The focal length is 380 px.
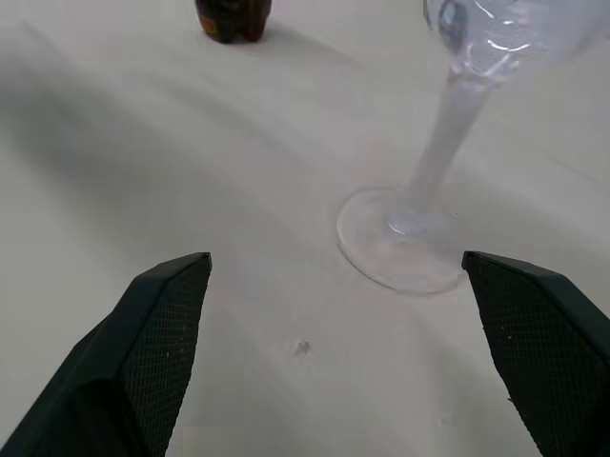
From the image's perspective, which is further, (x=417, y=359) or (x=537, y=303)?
(x=417, y=359)

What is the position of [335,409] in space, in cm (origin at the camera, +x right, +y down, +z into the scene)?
(1.2, 6.2, 12.7)

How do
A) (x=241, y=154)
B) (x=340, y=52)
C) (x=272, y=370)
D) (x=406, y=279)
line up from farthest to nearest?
(x=340, y=52)
(x=241, y=154)
(x=406, y=279)
(x=272, y=370)

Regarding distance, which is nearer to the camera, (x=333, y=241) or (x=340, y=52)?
(x=333, y=241)

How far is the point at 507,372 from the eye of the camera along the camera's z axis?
82 millimetres

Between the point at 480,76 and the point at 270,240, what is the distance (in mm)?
113

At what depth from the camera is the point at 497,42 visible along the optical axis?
11.8cm

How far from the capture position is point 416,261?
189mm

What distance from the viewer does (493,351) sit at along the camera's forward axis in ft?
0.290

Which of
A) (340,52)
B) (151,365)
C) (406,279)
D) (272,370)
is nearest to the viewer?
(151,365)

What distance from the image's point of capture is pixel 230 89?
0.940 feet

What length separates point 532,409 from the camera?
73 mm

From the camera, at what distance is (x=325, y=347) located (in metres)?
0.147

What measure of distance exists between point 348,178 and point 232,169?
0.229 ft

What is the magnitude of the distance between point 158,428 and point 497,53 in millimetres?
140

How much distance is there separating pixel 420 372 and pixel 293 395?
0.049 meters

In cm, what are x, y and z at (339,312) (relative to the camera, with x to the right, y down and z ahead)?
(1.7, 3.6, 16.1)

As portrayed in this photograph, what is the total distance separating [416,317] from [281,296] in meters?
0.059

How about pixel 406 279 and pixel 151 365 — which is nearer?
pixel 151 365

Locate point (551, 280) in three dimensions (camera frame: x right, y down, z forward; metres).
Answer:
(0.049, 0.010, 0.073)

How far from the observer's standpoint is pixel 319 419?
122 mm

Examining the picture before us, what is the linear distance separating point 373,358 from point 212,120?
0.187 meters

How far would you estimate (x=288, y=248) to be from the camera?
18.3cm
